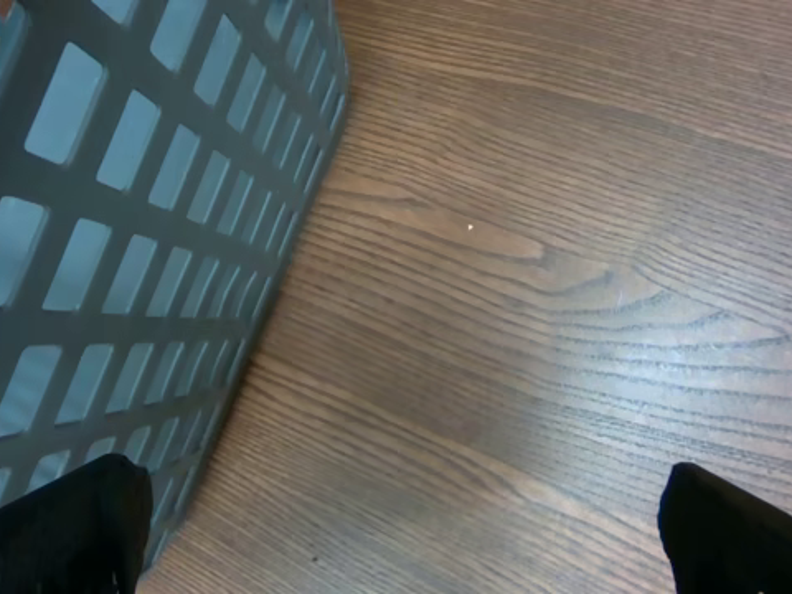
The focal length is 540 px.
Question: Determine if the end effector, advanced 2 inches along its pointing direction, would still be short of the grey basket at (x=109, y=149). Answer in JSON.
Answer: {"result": true}

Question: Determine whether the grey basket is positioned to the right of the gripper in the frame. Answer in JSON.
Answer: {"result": false}

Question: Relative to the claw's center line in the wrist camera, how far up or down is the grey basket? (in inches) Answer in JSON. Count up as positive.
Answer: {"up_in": 1.8}

